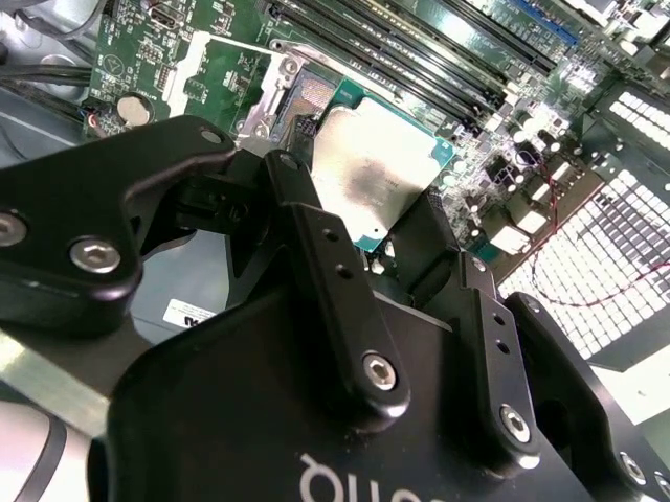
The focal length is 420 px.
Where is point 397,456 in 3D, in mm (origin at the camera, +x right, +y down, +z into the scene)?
(10, 33, 65)

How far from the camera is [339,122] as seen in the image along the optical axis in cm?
13.7

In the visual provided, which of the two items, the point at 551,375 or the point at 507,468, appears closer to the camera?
the point at 507,468

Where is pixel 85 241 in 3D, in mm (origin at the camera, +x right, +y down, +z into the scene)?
(-38, -1, 64)

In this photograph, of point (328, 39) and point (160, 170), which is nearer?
point (160, 170)

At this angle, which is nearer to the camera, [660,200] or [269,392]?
[269,392]

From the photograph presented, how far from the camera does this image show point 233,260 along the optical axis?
0.113 metres

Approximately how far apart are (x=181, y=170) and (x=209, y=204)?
15 millimetres

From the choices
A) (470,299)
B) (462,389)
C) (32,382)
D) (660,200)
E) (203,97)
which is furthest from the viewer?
(203,97)

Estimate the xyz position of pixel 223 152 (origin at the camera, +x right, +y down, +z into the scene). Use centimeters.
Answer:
(-2.8, -2.5, 10.6)

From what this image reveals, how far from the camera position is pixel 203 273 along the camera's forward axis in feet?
0.844

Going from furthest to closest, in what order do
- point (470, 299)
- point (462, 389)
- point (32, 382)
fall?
point (470, 299) > point (462, 389) > point (32, 382)

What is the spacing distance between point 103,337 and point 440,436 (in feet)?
0.194

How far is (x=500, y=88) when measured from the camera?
9.65 inches

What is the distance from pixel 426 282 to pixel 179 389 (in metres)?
0.096

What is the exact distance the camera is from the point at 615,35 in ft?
0.614

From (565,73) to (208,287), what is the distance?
25.2 centimetres

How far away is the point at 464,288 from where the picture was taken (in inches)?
4.50

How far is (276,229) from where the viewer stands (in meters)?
0.098

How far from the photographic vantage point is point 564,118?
0.266 metres

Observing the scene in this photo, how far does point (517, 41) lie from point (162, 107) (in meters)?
0.220

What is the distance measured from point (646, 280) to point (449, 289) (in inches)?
5.91

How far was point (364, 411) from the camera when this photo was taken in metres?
0.062
